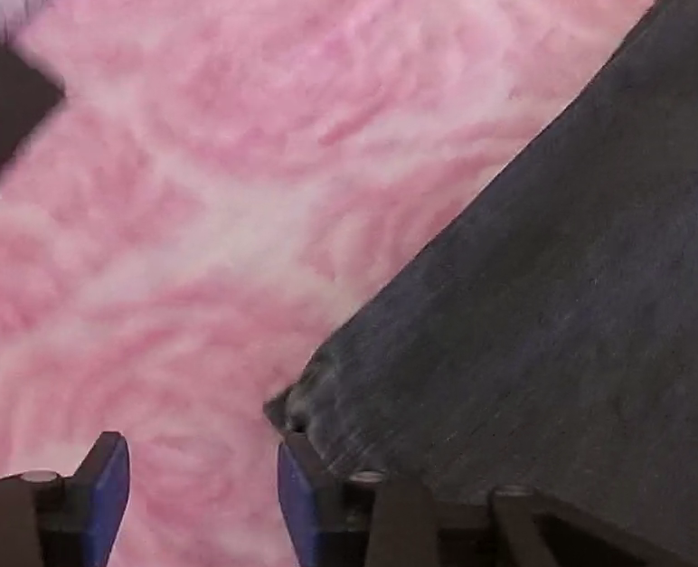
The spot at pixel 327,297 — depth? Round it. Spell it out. Twenty-seven centimetres.
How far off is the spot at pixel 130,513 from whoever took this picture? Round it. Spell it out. Twenty-three centimetres.
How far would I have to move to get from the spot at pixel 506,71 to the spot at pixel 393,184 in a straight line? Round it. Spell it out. Eight centimetres.
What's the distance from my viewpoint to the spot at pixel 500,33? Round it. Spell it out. Thirty-two centimetres.
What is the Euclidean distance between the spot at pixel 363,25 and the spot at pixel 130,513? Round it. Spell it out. Twenty-six centimetres.
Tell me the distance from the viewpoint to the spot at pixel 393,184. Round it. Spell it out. Twenty-nine centimetres.
